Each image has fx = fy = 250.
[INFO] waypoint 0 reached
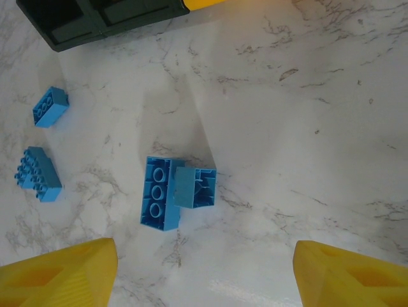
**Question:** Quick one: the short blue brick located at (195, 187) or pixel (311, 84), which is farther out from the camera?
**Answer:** The short blue brick located at (195, 187)

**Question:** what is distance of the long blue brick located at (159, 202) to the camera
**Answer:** 22.8 cm

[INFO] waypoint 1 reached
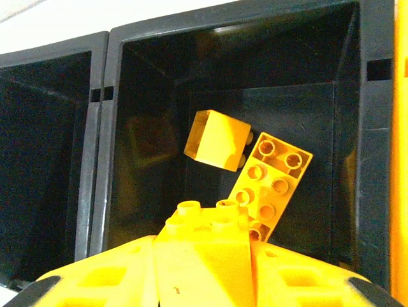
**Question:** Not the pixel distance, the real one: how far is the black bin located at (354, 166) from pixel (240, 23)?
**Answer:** 7.0 cm

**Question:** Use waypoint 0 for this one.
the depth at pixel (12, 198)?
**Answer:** 46.5 cm

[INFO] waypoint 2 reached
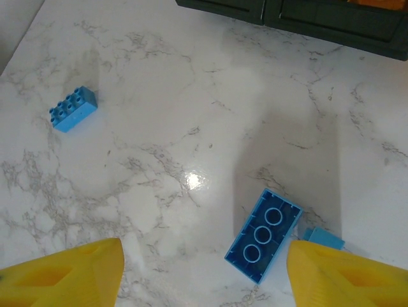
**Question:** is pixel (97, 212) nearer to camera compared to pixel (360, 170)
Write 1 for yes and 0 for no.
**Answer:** 0

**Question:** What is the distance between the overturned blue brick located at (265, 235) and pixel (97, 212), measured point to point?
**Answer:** 19.5 cm

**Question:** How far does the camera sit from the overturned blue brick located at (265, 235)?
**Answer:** 18.9 cm

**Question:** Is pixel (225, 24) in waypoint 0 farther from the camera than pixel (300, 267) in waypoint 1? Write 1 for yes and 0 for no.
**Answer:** 1

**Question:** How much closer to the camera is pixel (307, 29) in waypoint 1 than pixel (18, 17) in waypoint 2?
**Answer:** 42.9 cm

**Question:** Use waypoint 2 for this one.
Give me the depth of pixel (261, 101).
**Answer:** 24.4 cm

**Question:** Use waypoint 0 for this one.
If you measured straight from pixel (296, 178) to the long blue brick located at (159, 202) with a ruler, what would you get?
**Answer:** 11.9 cm

